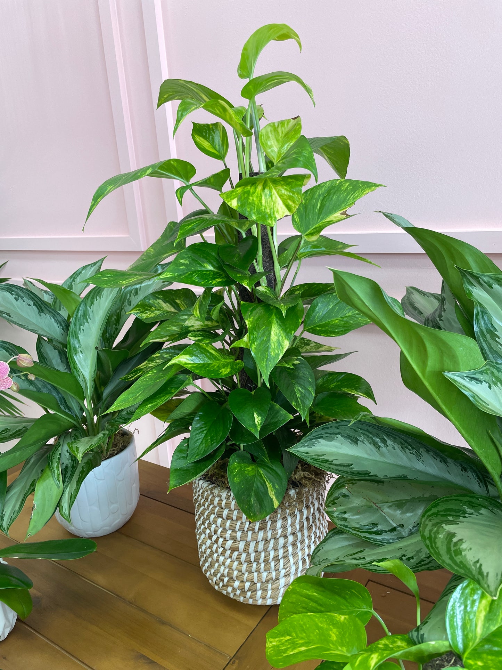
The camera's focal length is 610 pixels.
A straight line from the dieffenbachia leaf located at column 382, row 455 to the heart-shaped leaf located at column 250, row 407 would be 213 mm long.
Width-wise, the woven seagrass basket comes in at 200 mm.
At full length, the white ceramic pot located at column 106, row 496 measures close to 203 mm.
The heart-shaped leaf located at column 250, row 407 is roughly 70 mm across.
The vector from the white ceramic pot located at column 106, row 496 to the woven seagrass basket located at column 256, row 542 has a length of 358 mm.
